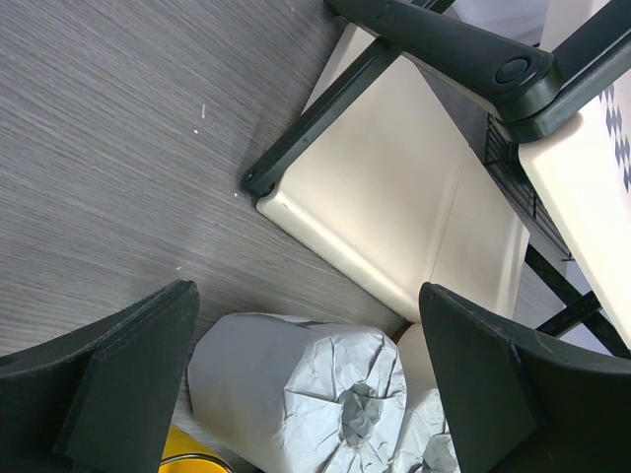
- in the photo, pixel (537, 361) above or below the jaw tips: below
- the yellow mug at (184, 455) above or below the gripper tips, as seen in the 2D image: below
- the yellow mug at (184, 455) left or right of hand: left
